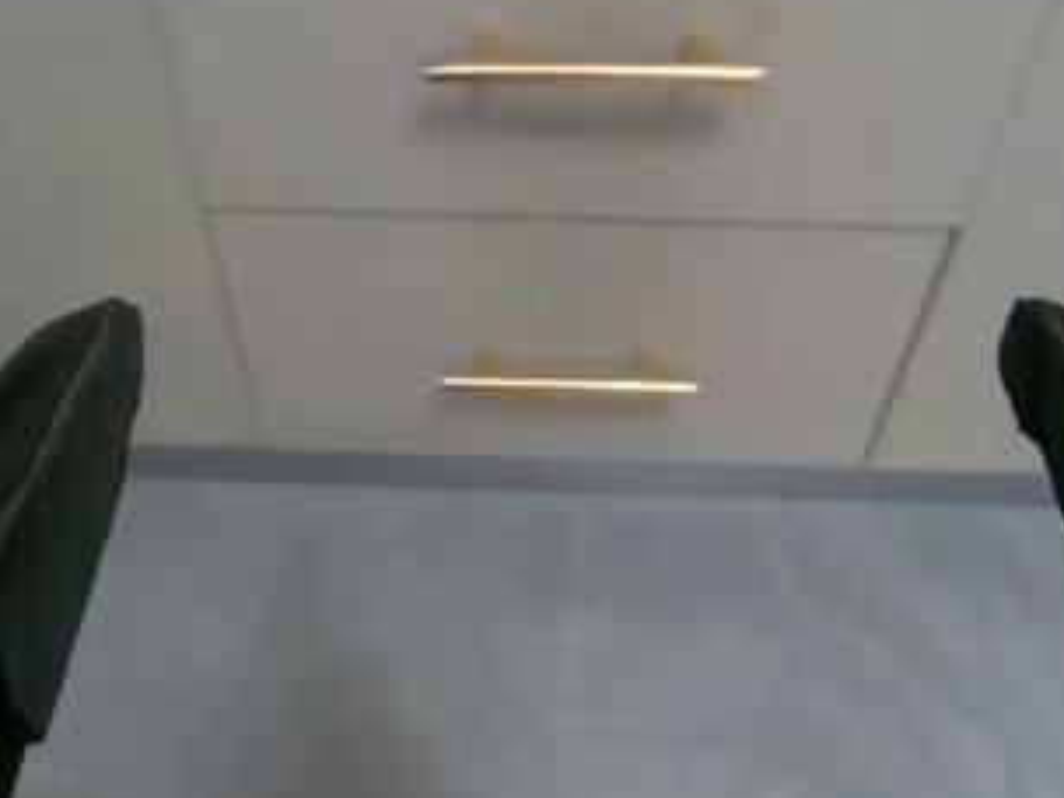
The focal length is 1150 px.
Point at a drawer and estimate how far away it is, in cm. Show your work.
Location: (775, 309)
Endpoints: (243, 329), (904, 349)
Size in the image = √((904 - 243)² + (349 - 329)²) = 661 px
Actual size ≈ 40.9 cm
Distance = focal length × actual size / size in the image = 1150 × 40.9 / 661 = 71.2 cm
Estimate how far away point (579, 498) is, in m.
0.836
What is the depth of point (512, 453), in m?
0.814
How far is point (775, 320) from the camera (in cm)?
69.1
